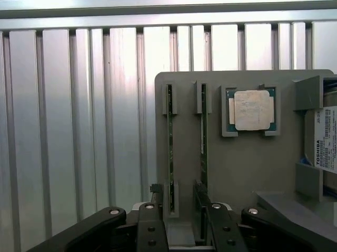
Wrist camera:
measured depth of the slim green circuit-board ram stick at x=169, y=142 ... 230 mm.
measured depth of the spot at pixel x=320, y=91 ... 199 mm.
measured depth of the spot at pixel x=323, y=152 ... 201 mm.
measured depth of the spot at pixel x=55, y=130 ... 247 mm.
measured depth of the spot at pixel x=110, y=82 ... 246 mm.
